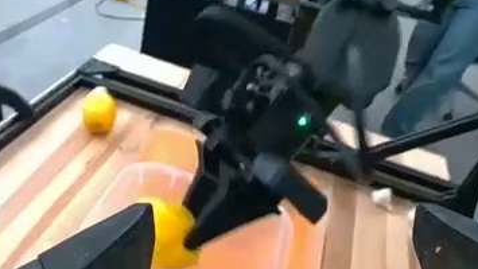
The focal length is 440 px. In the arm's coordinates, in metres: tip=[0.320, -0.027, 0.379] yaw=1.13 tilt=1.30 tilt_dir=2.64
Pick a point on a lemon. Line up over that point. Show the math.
Lemon: pixel (168, 234)
Spot straight below the gripper: below the image
Gap right in the image ≈ -0.034 m
Gap up in the image ≈ 0.169 m
Image right, in the arm's axes = (cos(yaw), sin(yaw)) = (cos(1.13), sin(1.13)) = (0.427, 0.904)
Image up, in the arm's axes = (-sin(yaw), cos(yaw)) = (-0.904, 0.427)
Move = gap right · image right + gap up · image up = -0.034 · (0.427, 0.904) + 0.169 · (-0.904, 0.427) = (-0.167, 0.041) m
New position = tip + move = (0.320, -0.027) + (-0.167, 0.041) = (0.153, 0.014) m
Distance to move = √((-0.167)² + 0.041²) = 0.172 m
Lined up before the move (within 0.02 m)? 0.172 ≥ 0.02, so no
